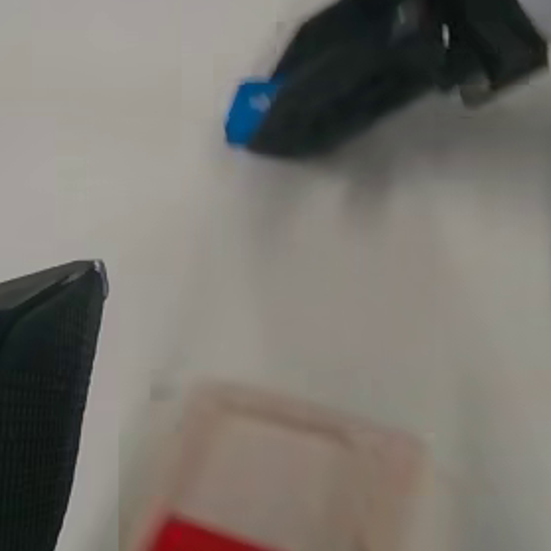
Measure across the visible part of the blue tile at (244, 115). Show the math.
Actual size ~ 2.6 cm
Edge pixels: (230, 145), (263, 79)
Apparent size = sqrt((263 - 230)**2 + (145 - 79)**2) = 74 px
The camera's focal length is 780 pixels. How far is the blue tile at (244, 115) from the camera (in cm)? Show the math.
Depth = focal length * actual size / apparent size = 780 * 2.6 / 74 = 27.4 cm
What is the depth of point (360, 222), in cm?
25.5
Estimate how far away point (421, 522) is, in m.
0.177
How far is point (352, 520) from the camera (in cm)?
17.5
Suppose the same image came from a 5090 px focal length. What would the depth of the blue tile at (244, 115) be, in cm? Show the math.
Depth = focal length * actual size / apparent size = 5090 * 2.6 / 74 = 178.8 cm
